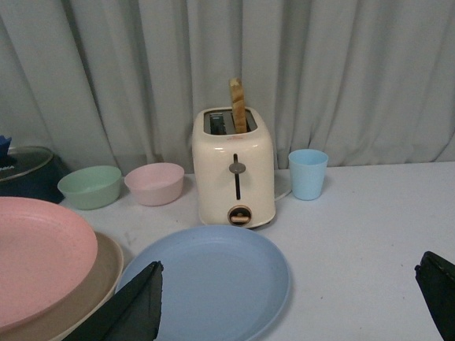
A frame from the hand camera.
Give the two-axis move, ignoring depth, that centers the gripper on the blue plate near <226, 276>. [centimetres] left 4.6 / down 26.0
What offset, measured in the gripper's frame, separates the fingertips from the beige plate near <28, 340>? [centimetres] left 26.4 / down 25.5 / forward 14.6
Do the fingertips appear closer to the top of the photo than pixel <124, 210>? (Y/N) N
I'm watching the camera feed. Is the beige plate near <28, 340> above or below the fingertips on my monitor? below
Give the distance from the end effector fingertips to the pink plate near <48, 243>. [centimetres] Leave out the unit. 44.3
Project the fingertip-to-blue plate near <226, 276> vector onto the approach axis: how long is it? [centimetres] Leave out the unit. 25.5
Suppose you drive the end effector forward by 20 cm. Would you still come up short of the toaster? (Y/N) Y
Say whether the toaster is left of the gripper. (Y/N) Y
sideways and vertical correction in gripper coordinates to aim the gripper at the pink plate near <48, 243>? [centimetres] left 29.2 / down 20.7
